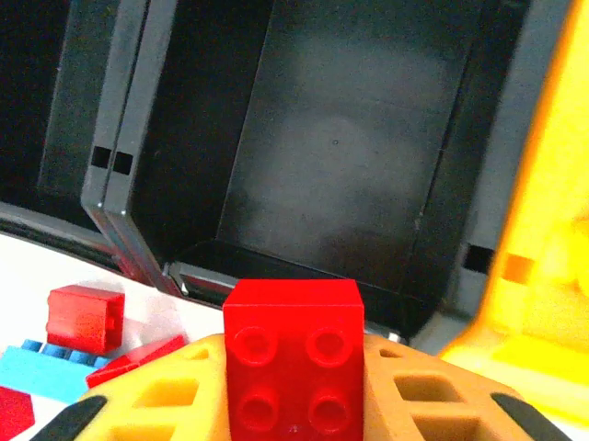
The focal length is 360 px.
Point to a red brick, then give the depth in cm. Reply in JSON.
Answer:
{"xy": [293, 354], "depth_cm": 8.0}

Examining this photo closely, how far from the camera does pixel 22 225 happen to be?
0.18m

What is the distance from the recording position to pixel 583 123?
8.9 cm

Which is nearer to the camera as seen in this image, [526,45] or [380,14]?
[526,45]

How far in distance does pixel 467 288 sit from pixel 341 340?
0.04 m

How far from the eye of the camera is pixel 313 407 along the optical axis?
0.08 metres

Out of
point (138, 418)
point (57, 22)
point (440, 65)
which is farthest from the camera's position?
point (57, 22)

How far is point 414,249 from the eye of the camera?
174 mm

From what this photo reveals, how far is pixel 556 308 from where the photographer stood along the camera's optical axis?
16.0cm

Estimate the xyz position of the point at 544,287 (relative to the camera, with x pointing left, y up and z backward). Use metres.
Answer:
(-0.114, -0.029, -0.161)

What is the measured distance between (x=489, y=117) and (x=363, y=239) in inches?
3.40

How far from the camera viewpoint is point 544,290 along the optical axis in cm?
16.1

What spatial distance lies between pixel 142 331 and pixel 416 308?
155 millimetres

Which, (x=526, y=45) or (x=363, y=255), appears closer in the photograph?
(x=526, y=45)

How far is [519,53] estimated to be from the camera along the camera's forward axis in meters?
0.09

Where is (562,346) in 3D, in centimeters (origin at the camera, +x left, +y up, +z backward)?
(-11.7, -5.4, -15.4)

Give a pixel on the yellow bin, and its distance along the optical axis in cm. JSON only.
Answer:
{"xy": [552, 229], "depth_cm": 9.2}

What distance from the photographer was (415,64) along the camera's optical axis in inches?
6.69

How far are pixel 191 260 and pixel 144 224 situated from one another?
1.28 inches
